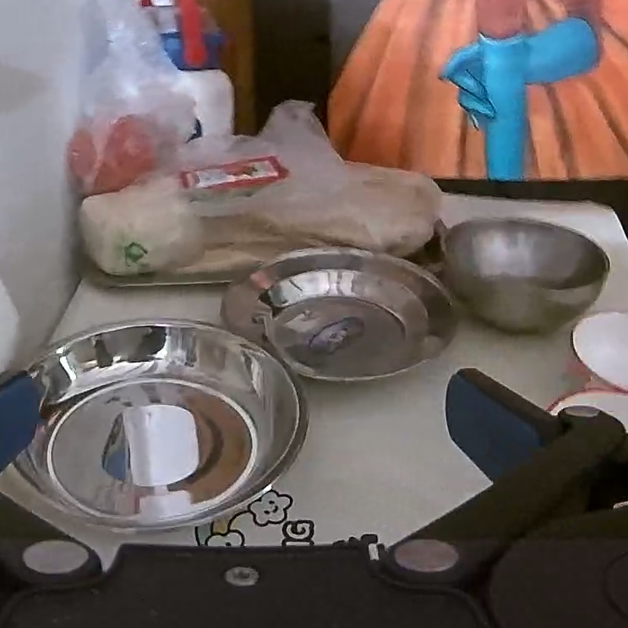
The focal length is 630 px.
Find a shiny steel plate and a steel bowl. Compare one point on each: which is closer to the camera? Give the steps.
Shiny steel plate: pixel (335, 313), depth ≈ 45.6 cm
Steel bowl: pixel (532, 297), depth ≈ 38.7 cm
Comparison: 38.7 < 45.6
Closer: steel bowl
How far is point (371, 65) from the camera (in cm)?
85.9
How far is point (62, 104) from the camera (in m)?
0.486
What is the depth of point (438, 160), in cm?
91.7
